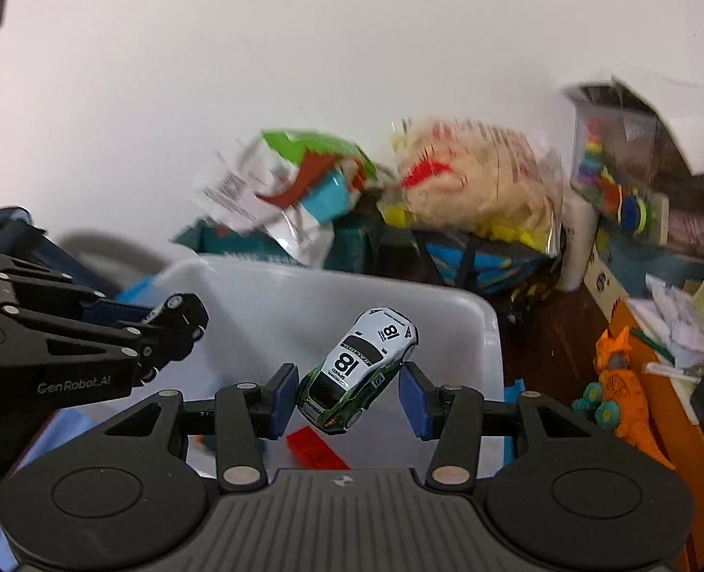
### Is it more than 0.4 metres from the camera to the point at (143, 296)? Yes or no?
No

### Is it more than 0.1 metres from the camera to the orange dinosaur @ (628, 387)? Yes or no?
Yes

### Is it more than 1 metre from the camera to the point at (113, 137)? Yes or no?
No

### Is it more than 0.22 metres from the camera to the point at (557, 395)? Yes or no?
Yes

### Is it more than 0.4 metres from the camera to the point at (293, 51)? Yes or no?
Yes

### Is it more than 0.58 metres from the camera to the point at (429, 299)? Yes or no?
No

